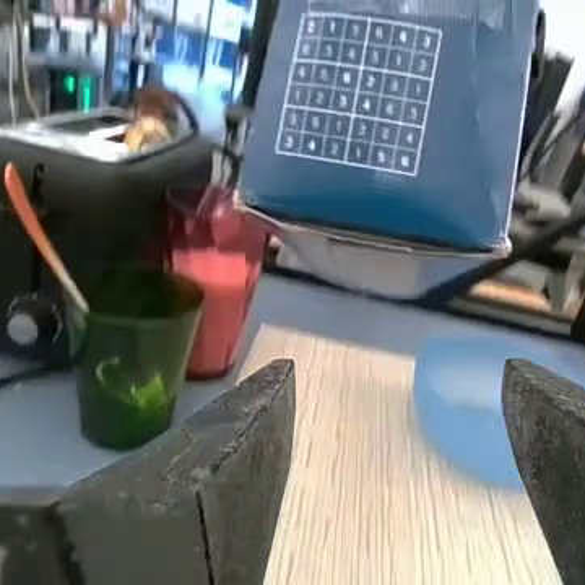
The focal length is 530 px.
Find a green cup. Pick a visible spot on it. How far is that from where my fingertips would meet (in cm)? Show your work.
Where the fingertips would meet: at (402, 390), depth ≈ 11.0 cm
Green cup: at (130, 338), depth ≈ 32.0 cm
Ahead = object depth - fingertip depth = 32.0 - 11.0 = 21.0 cm
Right of the fingertips ≈ -14.6 cm
Down from the fingertips ≈ 0.6 cm
Total distance = √(ahead² + right² + down²) = √(21.0² + (-14.6)² + 0.6²) = 25.6 cm
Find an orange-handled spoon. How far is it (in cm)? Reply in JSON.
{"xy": [12, 179], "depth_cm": 29.5}
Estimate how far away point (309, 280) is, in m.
0.706
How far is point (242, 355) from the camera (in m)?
0.509
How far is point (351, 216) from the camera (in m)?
0.124
